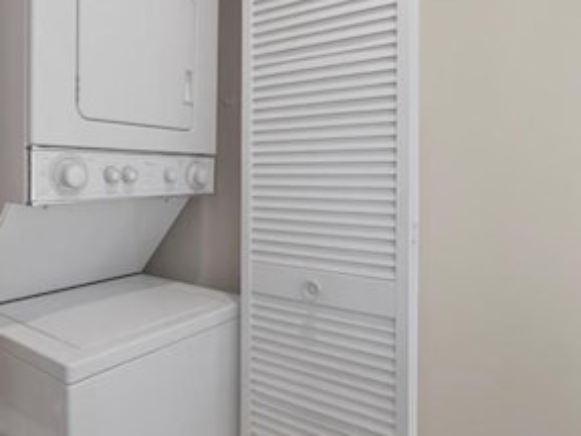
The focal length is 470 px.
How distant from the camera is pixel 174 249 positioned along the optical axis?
1.98 m

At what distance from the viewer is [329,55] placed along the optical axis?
55.7 inches

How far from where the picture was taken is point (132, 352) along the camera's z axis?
49.4 inches

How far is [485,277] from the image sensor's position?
2.17m

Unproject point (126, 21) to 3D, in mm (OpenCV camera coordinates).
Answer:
(-505, -597, 1330)

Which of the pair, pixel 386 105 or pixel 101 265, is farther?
pixel 101 265

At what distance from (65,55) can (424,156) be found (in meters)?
1.62

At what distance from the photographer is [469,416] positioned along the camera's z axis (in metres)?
2.25

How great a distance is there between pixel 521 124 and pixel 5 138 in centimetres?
193

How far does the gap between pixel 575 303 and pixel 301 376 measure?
1180 millimetres

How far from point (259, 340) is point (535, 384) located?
1237mm

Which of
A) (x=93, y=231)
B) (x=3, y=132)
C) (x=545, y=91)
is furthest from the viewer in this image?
(x=545, y=91)

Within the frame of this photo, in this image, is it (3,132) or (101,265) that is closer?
(3,132)

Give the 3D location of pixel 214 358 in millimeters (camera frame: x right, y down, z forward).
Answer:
(-269, 466, 1588)

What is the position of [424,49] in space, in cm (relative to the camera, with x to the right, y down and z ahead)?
(60, -79, 219)

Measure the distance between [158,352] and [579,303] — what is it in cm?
163

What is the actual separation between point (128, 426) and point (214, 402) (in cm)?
38

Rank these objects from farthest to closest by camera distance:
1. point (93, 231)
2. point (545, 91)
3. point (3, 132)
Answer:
point (545, 91) → point (93, 231) → point (3, 132)

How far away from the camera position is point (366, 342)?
1444mm

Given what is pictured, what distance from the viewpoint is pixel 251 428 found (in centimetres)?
165

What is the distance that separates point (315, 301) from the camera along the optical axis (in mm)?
1491

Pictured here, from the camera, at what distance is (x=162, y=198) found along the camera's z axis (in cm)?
174

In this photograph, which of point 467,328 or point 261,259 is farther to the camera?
point 467,328
